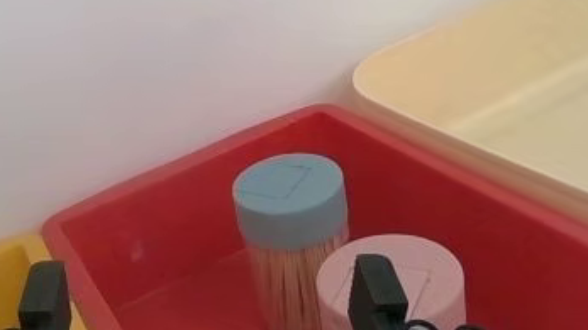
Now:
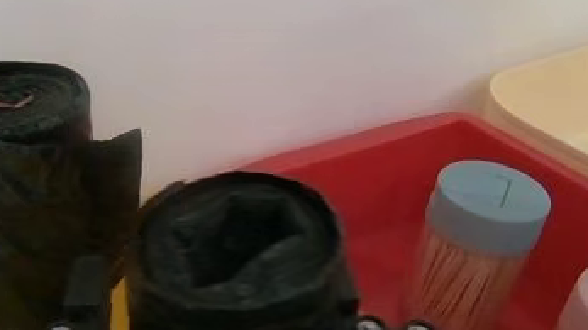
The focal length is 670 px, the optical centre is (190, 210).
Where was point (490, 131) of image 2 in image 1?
[343, 119]
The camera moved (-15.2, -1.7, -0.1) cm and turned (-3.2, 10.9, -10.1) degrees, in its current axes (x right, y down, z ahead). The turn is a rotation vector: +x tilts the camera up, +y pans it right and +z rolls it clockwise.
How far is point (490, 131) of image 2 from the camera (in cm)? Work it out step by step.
In image 1: (343, 119)
Lens distortion: small
Without the rotation = (343, 119) rotated by (3.2, -10.9, 10.1) degrees = (231, 100)
Shift in x = 231 - 490 = -259 px
Pixels from centre = 231 - 190 = 41 px
Depth = (focal length · move right - pixels from centre · move ahead) / shift = (670 · (-15.2) - 41 · (-0.1)) / (-259) = (-10184 - (-4.1)) / (-259) = -10179.9 / (-259) = 39.3 cm
